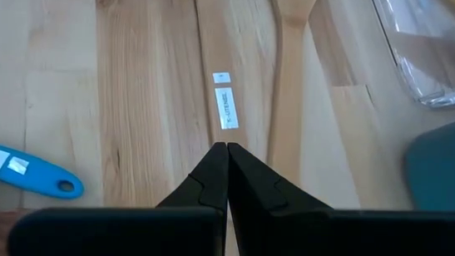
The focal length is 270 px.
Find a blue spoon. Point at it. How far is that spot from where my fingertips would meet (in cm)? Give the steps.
Where the fingertips would meet: at (227, 153), depth ≈ 10.9 cm
Blue spoon: at (6, 164), depth ≈ 14.6 cm
Ahead = object depth − fingertip depth = 14.6 − 10.9 = 3.7 cm
Right of the fingertips ≈ -11.7 cm
Down from the fingertips ≈ 1.2 cm
Straight-line distance = √(ahead² + right² + down²) = √(3.7² + (-11.7)² + 1.2²) = 12.3 cm
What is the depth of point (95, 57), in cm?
18.8
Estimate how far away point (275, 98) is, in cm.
20.6
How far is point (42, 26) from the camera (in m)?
0.19
